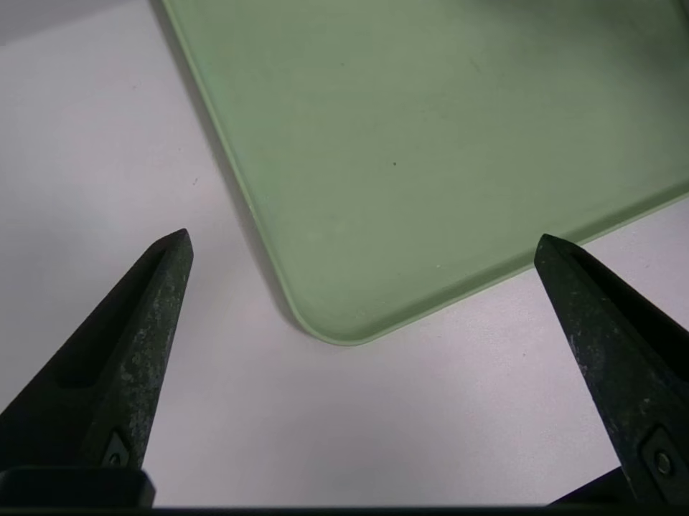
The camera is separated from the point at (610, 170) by 11.6 in.
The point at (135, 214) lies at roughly 9.8 in from the camera.
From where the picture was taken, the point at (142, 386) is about 3.4 in away.
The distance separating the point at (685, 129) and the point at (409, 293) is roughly 8.4 in.
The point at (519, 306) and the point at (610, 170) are 4.1 in apart.
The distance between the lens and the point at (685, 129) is 12.0 in.
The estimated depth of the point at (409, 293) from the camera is 10.7 in.
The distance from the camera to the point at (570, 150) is 11.5 in.
